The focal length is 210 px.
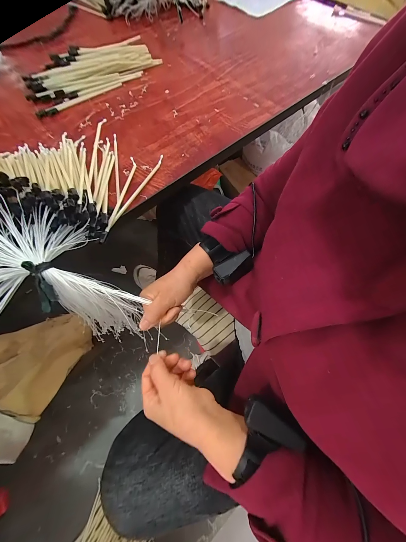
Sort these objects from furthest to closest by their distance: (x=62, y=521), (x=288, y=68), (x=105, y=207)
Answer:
(x=62, y=521) → (x=288, y=68) → (x=105, y=207)

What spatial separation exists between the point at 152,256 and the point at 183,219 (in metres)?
0.76

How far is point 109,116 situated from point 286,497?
2.354 feet

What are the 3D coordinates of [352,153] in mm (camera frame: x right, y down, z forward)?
(107, -84, 148)

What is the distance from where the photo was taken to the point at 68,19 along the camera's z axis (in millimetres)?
748

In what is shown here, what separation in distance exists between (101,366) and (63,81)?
3.073 feet

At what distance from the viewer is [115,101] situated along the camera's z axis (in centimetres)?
50.5

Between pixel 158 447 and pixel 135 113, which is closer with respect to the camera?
pixel 158 447

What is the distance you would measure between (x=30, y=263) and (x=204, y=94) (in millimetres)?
561

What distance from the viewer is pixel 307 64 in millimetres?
599

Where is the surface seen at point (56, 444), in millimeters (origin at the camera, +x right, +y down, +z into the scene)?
(-533, 628, 747)

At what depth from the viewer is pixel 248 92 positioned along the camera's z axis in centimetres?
53.3

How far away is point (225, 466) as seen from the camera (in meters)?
0.22

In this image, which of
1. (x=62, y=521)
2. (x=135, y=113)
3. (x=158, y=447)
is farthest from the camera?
(x=62, y=521)

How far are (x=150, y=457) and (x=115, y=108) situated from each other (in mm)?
700

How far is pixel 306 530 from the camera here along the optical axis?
192 mm

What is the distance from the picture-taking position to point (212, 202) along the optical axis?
45.3 centimetres

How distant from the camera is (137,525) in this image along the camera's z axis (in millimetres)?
270

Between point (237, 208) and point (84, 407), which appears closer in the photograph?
point (237, 208)

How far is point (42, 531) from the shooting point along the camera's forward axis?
671 millimetres

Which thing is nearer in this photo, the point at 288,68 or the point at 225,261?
the point at 225,261

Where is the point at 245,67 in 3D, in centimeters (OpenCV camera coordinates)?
(11.8, -56.9, 57.6)

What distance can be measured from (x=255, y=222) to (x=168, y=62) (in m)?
0.60
